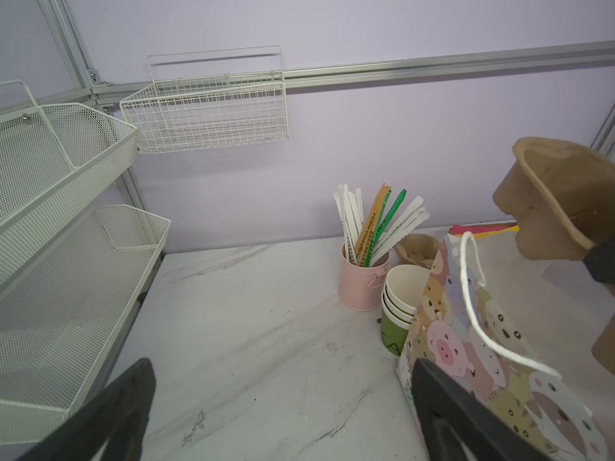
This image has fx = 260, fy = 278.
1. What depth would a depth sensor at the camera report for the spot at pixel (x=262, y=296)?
23.0 inches
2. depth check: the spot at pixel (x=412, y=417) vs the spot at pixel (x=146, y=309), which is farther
the spot at pixel (x=146, y=309)
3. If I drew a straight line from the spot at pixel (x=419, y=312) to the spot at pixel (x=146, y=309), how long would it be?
21.8 inches
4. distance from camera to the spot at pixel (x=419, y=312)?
14.2 inches
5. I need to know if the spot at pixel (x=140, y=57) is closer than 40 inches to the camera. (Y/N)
Y
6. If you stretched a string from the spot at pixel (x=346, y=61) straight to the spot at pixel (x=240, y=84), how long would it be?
8.8 inches
